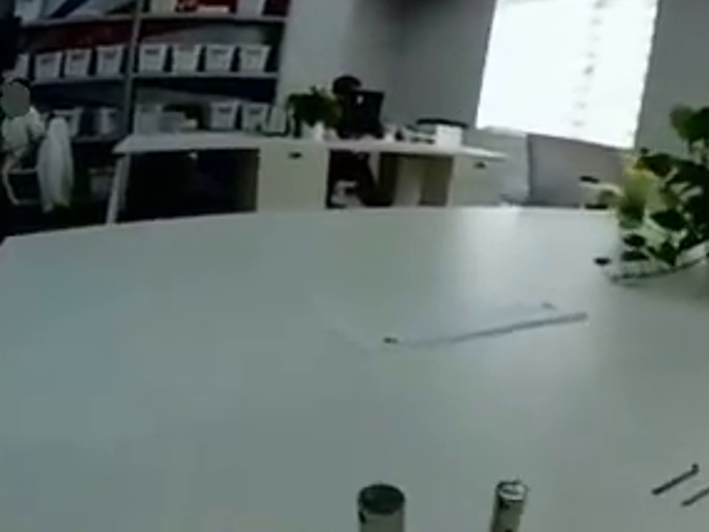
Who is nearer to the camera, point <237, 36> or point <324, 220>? point <324, 220>
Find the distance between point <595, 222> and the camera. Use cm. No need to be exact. 119 cm
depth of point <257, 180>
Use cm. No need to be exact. 294 cm
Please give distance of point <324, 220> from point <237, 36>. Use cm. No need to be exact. 477 cm
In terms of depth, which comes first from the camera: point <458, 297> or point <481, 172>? point <458, 297>
